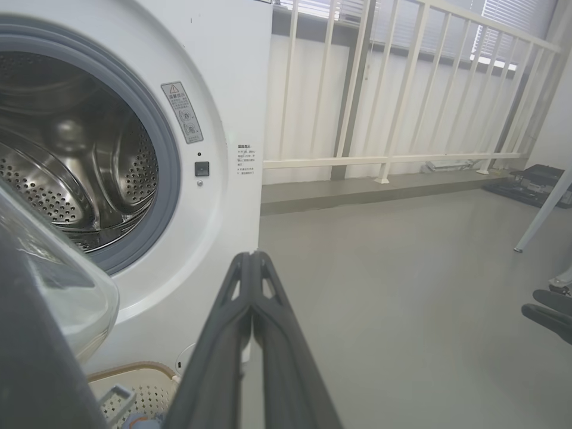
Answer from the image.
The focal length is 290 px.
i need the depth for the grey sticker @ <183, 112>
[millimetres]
Approx. 376 mm.

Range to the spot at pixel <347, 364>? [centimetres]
Approx. 69.1 cm.

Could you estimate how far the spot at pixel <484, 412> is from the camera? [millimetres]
Approx. 625 mm.

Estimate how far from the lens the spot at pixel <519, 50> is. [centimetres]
Approx. 179.1 cm.

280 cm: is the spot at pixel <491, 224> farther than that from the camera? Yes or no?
No.

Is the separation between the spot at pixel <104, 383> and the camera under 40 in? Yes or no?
Yes.

